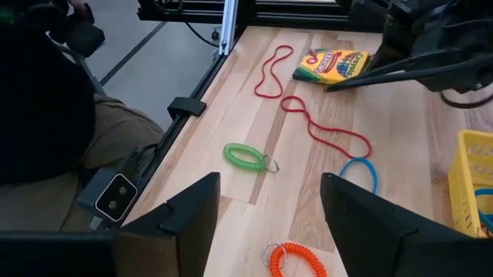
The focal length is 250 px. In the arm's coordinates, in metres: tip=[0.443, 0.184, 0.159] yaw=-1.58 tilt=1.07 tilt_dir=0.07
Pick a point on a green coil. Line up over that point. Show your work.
Green coil: pixel (257, 166)
Spot straight below the gripper: (281, 273)
Error right in the image ~ -0.019 m
Error up in the image ~ 0.118 m
Image right, in the arm's axes = (cos(yaw), sin(yaw)) = (cos(-1.58), sin(-1.58)) = (-0.009, -1.000)
Image up, in the arm's axes = (-sin(yaw), cos(yaw)) = (1.000, -0.009)
Move = error right * image right + error up * image up = -0.019 * (-0.009, -1.000) + 0.118 * (1.000, -0.009) = (0.118, 0.018) m
Target = tip + move = (0.443, 0.184) + (0.118, 0.018) = (0.561, 0.202) m
Distance to move = sqrt(0.118**2 + 0.018**2) = 0.119 m
Lined up before the move (within 0.02 m)? 0.119 >= 0.02, so no
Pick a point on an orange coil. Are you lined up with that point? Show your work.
Orange coil: pixel (293, 248)
Spot straight below the gripper: (281, 273)
Error right in the image ~ 0.014 m
Error up in the image ~ 0.020 m
Image right, in the arm's axes = (cos(yaw), sin(yaw)) = (cos(-1.58), sin(-1.58)) = (-0.009, -1.000)
Image up, in the arm's axes = (-sin(yaw), cos(yaw)) = (1.000, -0.009)
Move = error right * image right + error up * image up = 0.014 * (-0.009, -1.000) + 0.020 * (1.000, -0.009) = (0.020, -0.014) m
Target = tip + move = (0.443, 0.184) + (0.020, -0.014) = (0.463, 0.170) m
Distance to move = sqrt(0.020**2 + (-0.014)**2) = 0.024 m
Lined up (within 0.02 m)? 0.024 >= 0.02, so no
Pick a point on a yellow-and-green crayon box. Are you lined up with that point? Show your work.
Yellow-and-green crayon box: pixel (327, 66)
Spot straight below the gripper: (281, 273)
Error right in the image ~ 0.096 m
Error up in the image ~ 0.285 m
Image right, in the arm's axes = (cos(yaw), sin(yaw)) = (cos(-1.58), sin(-1.58)) = (-0.009, -1.000)
Image up, in the arm's axes = (-sin(yaw), cos(yaw)) = (1.000, -0.009)
Move = error right * image right + error up * image up = 0.096 * (-0.009, -1.000) + 0.285 * (1.000, -0.009) = (0.284, -0.099) m
Target = tip + move = (0.443, 0.184) + (0.284, -0.099) = (0.727, 0.085) m
Distance to move = sqrt(0.284**2 + (-0.099)**2) = 0.301 m
Lined up (within 0.02 m)? 0.301 >= 0.02, so no
